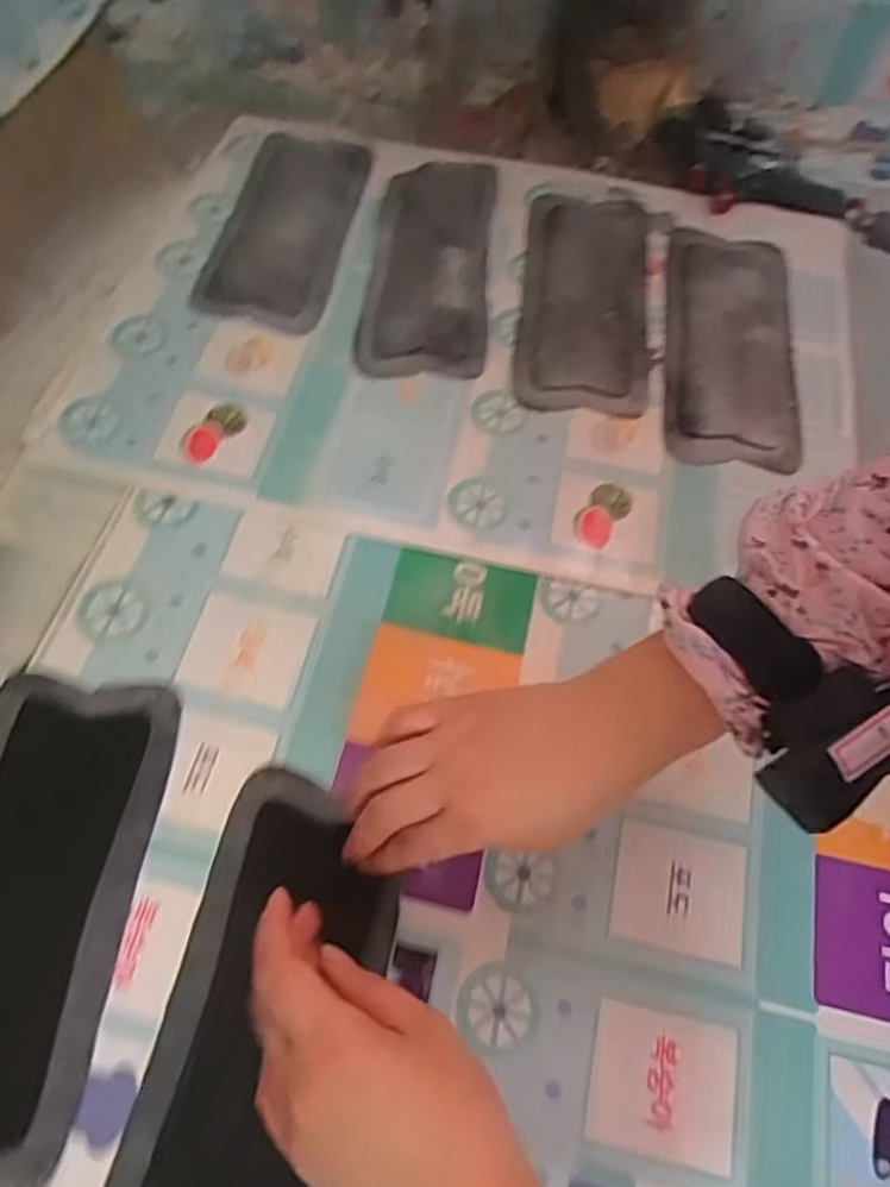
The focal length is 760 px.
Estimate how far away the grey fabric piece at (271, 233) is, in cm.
59.1
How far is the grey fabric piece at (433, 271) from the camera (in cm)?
57.8
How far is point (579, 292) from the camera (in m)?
0.569
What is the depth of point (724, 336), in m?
0.554
